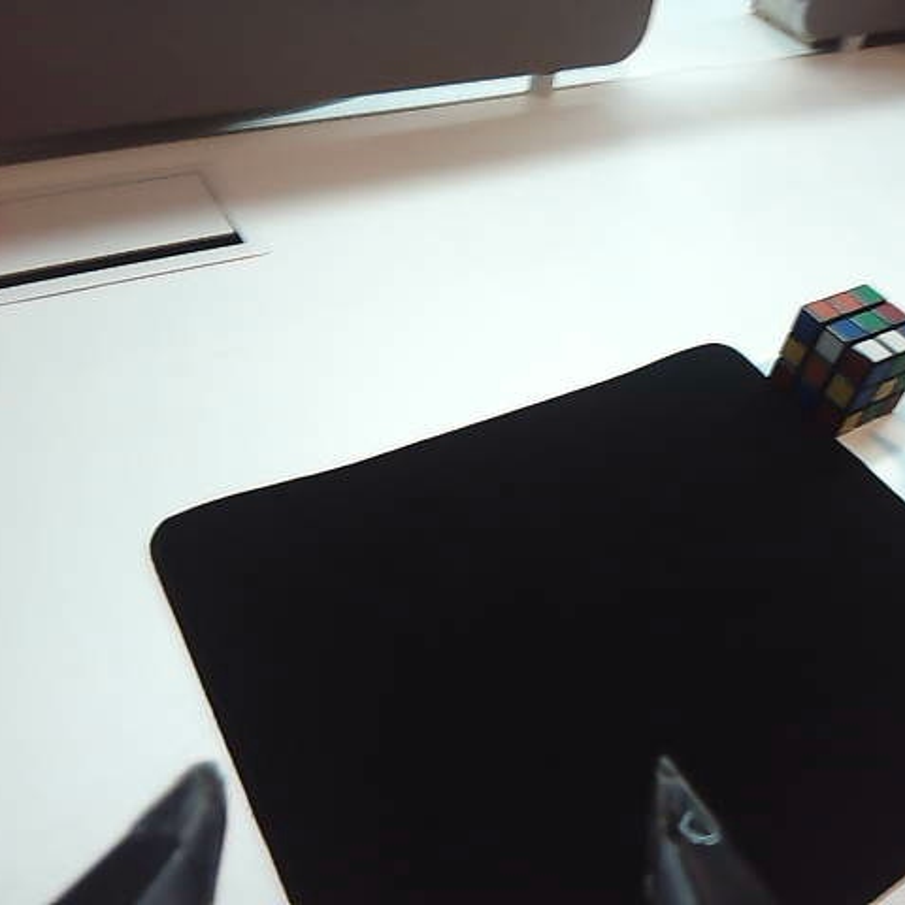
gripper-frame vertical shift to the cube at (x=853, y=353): 10.1cm down
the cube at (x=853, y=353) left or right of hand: Right
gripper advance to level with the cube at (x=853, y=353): 37.9cm
